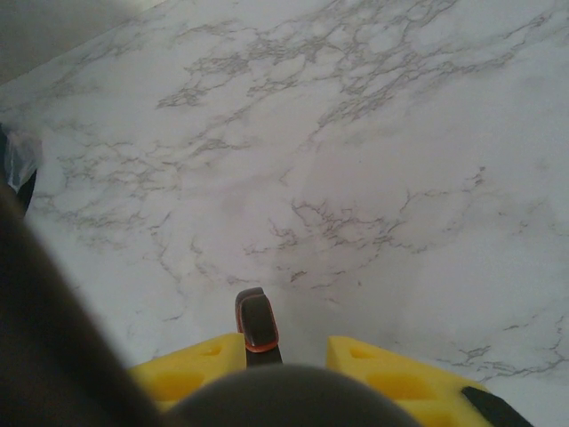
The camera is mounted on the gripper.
<question>What's the camera's distance to the spot at pixel (36,22)?</question>
<answer>18.1 inches.</answer>
<question>Estimate the distance from the camera to the spot at pixel (455,381).</question>
<answer>2.6 inches.</answer>
<question>At what distance from the camera does the spot at pixel (344,134) appear?</question>
<answer>11.8 inches.</answer>
<question>What is the Euclidean distance between the spot at pixel (448,67) and the spot at pixel (45,28)?</question>
<answer>20.1 inches.</answer>
<question>Could you figure out which of the spot at pixel (45,28) and the spot at pixel (448,67) is farther away?</question>
<answer>The spot at pixel (45,28).</answer>
<question>I want to know how far the spot at pixel (206,278) is from the spot at pixel (36,22).</question>
<answer>17.1 inches.</answer>
<question>How far off is the spot at pixel (455,381) from the spot at pixel (344,134)?</question>
<answer>10.1 inches.</answer>
